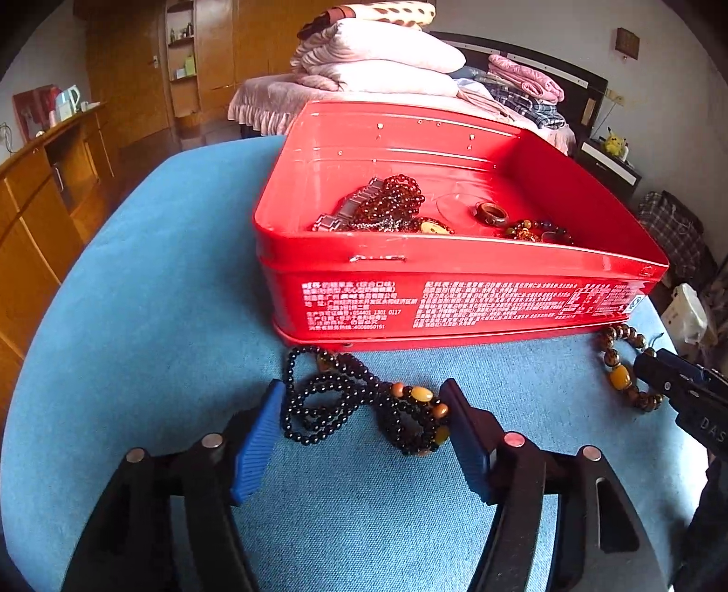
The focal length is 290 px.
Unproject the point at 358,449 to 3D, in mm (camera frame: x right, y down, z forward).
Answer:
(-2, 61, 103)

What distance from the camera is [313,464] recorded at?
0.10m

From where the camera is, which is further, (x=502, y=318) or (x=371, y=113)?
(x=371, y=113)

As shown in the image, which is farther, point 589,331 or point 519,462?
point 589,331

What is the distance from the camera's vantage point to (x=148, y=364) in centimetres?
11.7

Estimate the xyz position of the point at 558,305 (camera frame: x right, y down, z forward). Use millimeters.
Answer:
(97, 4, 119)

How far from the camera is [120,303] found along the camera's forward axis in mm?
141

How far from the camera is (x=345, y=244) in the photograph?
85 millimetres

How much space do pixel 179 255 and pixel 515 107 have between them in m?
1.78

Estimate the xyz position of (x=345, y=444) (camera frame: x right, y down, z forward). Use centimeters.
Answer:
(-0.7, 6.0, 10.5)

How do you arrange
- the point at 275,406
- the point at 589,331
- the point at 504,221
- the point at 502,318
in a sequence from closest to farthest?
the point at 275,406 < the point at 502,318 < the point at 589,331 < the point at 504,221

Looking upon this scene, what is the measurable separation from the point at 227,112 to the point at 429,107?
10.387 ft

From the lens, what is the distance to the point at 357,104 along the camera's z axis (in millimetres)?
230

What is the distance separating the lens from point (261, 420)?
0.274 feet

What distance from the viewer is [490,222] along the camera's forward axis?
0.21 m

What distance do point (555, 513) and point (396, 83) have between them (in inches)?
48.56

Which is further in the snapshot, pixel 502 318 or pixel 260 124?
pixel 260 124

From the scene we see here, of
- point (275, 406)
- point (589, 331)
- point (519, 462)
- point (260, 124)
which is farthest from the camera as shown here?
point (260, 124)

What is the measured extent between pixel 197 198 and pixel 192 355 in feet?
0.57

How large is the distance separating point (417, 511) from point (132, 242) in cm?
27.3

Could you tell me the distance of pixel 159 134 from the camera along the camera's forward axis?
2302mm

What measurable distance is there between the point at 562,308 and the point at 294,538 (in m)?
0.16

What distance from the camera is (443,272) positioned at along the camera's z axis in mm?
97
